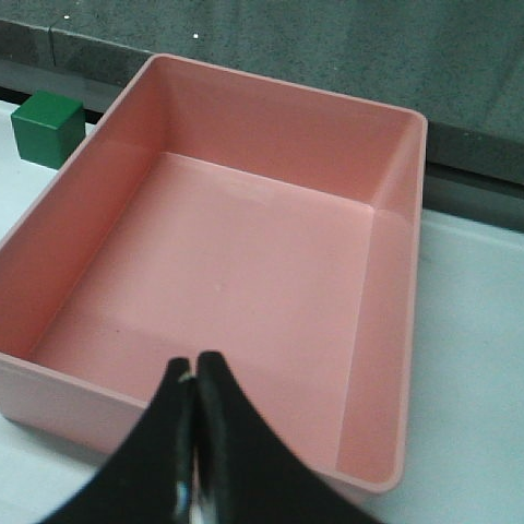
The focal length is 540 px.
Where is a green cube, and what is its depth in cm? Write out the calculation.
Location: (48, 124)
Edges: (37, 162), (56, 95)
Size in the image = sqrt((56 - 37)^2 + (162 - 95)^2) = 70 px
Real size ≈ 6.6 cm
Depth = focal length * real size / size in the image = 540 * 6.6 / 70 = 50.9 cm
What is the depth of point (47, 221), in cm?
35.8
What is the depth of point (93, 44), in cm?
50.3
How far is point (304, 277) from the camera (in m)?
0.448
